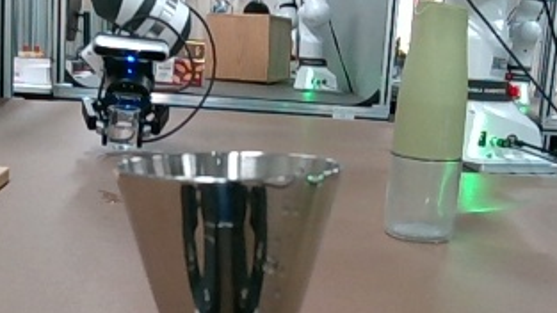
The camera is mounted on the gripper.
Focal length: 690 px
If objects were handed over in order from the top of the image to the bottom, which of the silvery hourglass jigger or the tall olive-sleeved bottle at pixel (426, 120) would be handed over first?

The tall olive-sleeved bottle.

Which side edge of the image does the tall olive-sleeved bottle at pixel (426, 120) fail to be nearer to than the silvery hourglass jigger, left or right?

Left.

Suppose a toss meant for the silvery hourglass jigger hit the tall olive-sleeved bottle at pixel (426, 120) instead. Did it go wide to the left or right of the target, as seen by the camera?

Right.

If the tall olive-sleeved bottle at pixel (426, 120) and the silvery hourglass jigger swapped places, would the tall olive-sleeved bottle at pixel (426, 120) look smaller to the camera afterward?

No.

